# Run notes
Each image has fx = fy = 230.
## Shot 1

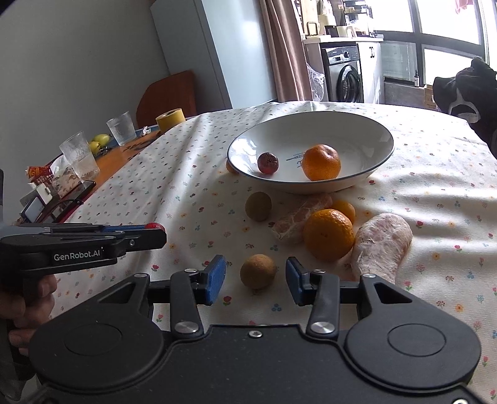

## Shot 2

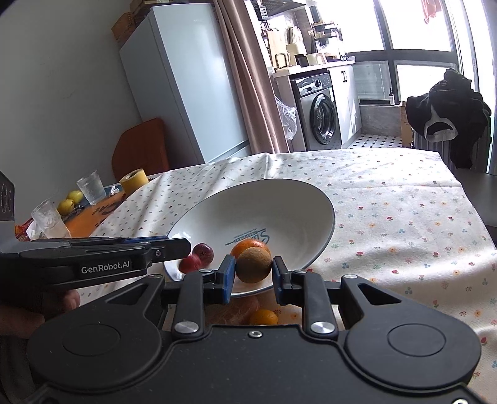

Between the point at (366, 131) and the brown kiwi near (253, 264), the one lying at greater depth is the point at (366, 131).
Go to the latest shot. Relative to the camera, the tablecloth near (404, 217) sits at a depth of 0.248 m.
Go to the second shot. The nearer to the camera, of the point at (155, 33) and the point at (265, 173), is the point at (265, 173).
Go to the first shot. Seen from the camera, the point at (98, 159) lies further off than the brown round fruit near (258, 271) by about 0.486 m.
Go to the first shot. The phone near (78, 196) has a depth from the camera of 0.417 m.
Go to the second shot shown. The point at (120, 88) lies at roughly 1.154 m from the camera.
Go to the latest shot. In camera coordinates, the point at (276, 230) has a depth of 0.295 m.
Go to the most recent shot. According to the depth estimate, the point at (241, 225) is 0.324 m from the camera.
